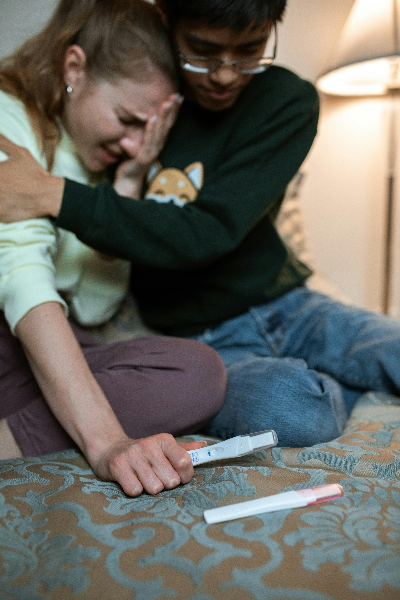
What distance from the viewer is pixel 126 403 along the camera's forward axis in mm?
672

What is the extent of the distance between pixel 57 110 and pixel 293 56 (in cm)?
106

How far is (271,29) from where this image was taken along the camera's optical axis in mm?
806

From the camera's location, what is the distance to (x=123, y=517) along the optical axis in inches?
17.1

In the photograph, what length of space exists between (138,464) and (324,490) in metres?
0.21

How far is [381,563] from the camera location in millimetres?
347

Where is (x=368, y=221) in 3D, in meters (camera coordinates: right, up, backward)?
(0.72, 0.34, -1.85)

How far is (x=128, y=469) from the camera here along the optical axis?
0.50 m

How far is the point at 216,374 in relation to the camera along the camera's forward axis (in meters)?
0.73

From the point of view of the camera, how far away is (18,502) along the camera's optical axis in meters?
0.46

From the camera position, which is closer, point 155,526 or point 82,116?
point 155,526

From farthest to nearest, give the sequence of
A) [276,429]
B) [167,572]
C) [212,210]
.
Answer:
[212,210]
[276,429]
[167,572]

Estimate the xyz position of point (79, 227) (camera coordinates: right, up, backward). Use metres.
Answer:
(-0.20, 0.12, -0.71)

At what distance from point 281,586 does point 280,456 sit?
0.72ft

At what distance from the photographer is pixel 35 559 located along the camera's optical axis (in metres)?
0.37

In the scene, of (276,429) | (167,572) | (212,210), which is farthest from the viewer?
(212,210)

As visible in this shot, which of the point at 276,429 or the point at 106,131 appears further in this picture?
the point at 106,131

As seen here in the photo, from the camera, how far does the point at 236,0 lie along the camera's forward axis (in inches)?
27.8

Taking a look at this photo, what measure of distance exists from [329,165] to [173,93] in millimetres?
1092

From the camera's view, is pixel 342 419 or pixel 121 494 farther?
pixel 342 419

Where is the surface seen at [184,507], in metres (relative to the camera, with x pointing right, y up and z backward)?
(-0.02, -0.21, -0.45)

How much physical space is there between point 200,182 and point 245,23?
12.1 inches

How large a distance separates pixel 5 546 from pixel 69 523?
57 millimetres
